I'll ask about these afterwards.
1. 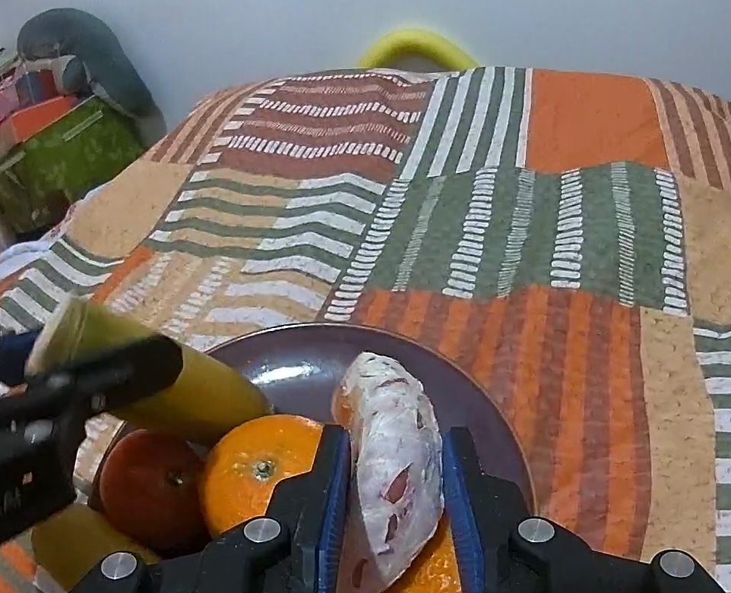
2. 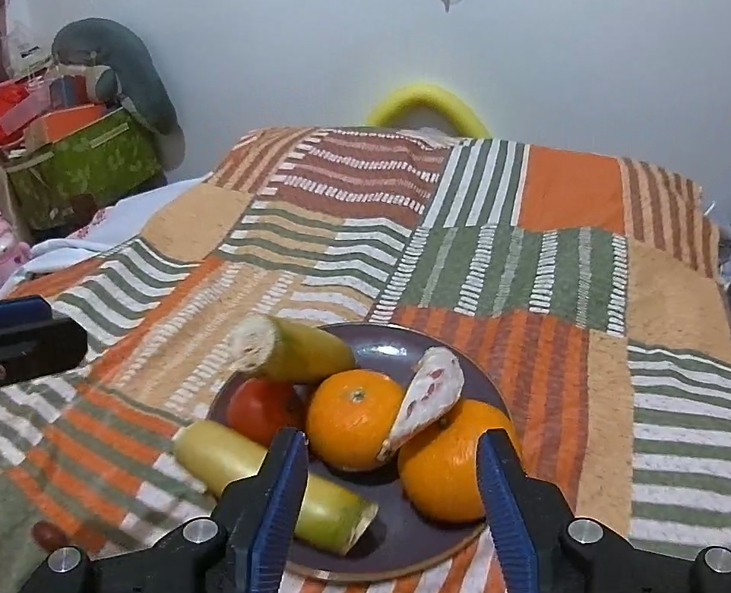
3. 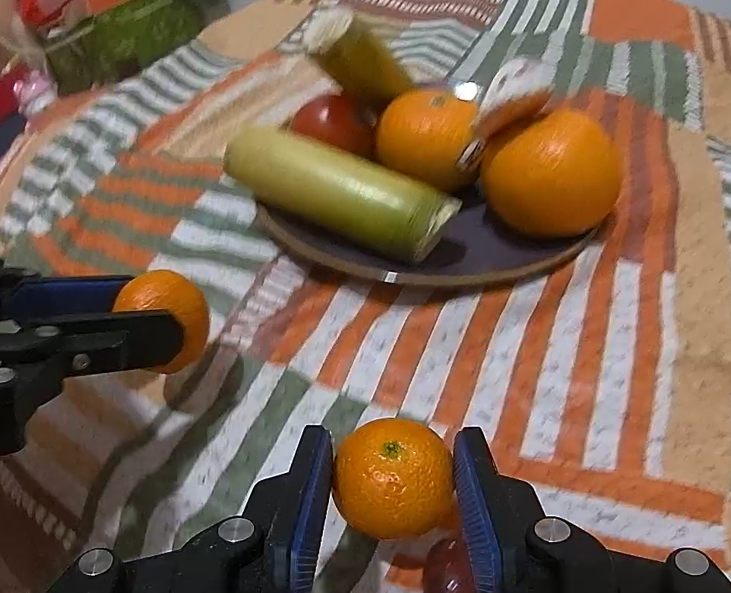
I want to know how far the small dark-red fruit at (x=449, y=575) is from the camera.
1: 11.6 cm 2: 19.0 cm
1
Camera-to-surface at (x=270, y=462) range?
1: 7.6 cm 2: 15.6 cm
2
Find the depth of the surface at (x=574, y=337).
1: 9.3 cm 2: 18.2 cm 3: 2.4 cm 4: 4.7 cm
2
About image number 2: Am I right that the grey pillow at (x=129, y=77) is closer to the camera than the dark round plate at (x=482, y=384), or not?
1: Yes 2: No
2
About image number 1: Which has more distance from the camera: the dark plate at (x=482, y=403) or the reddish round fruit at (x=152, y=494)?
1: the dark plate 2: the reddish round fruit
1
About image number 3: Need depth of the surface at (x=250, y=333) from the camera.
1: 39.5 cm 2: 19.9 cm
2
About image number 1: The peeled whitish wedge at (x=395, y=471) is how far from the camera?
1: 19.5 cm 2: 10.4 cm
2
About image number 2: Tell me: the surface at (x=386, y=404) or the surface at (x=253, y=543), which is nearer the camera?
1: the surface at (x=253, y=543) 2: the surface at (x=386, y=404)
1
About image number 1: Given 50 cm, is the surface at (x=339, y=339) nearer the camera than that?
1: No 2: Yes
2
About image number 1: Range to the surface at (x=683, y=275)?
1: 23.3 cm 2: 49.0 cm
1
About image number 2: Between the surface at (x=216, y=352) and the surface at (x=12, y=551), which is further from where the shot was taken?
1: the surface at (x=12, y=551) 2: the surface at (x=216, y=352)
2
